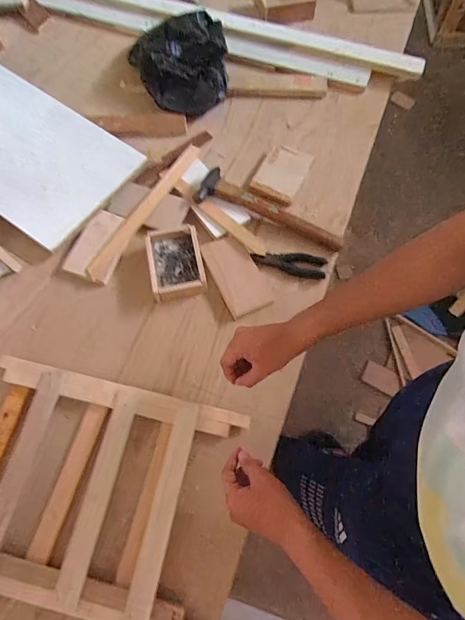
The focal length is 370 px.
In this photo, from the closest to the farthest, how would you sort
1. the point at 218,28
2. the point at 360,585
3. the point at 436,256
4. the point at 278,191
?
1. the point at 360,585
2. the point at 436,256
3. the point at 278,191
4. the point at 218,28

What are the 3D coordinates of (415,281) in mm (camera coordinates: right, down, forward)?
(216, -34, 434)

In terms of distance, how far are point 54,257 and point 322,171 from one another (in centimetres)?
58.5

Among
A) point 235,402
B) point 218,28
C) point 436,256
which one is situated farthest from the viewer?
point 218,28

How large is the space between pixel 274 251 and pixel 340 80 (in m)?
0.52

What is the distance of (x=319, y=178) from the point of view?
2.629 ft

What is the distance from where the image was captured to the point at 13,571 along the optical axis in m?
0.51

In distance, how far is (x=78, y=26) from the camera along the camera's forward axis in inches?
40.54

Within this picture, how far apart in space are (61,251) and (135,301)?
185 mm

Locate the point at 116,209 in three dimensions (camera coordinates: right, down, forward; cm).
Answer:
(-23.9, -20.6, 75.7)

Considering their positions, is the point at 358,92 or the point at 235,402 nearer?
the point at 235,402

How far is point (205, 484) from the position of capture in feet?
1.89

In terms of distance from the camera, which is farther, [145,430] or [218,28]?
[218,28]

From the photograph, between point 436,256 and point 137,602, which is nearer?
point 436,256

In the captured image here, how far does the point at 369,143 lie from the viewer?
828mm

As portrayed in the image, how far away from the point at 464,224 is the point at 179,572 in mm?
578

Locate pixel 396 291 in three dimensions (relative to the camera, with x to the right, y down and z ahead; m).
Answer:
(0.199, -0.023, 0.445)

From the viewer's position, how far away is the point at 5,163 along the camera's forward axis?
29.78 inches

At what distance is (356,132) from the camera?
0.84m

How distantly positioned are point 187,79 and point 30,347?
673 mm

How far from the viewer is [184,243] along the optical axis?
0.71 m

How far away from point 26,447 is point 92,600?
241 millimetres

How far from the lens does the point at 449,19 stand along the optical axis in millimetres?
2011
